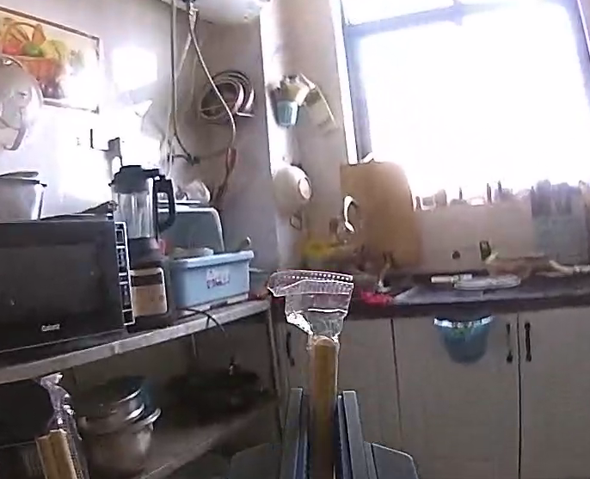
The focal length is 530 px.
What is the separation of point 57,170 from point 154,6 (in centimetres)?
87.3

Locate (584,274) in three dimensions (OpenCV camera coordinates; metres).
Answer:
(1.032, 0.113, 1.687)

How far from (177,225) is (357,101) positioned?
1118 millimetres

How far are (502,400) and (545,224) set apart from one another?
0.797m

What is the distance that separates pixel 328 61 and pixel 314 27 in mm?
201

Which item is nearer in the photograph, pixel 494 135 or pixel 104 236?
pixel 104 236

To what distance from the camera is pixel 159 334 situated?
130.4 centimetres

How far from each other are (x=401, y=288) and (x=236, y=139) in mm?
908

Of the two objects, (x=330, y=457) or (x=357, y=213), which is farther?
(x=357, y=213)

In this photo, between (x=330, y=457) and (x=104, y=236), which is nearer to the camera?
(x=330, y=457)

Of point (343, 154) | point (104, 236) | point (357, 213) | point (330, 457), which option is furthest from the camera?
point (343, 154)

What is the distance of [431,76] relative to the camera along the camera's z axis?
2266 mm

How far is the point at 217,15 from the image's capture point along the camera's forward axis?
203.1cm

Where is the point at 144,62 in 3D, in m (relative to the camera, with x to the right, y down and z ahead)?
(-0.581, -0.688, 1.909)

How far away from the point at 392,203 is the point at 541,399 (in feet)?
3.430

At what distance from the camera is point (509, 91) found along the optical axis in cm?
210.6

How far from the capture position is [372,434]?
1723mm

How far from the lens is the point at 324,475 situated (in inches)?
4.03

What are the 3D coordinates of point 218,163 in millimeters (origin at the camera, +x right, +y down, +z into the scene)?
(-314, -310, 2132)

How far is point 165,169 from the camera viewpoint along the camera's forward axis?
1976mm

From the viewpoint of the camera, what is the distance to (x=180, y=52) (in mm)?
1932

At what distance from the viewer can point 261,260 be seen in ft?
7.049

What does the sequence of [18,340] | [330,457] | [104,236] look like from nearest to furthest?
[330,457]
[18,340]
[104,236]
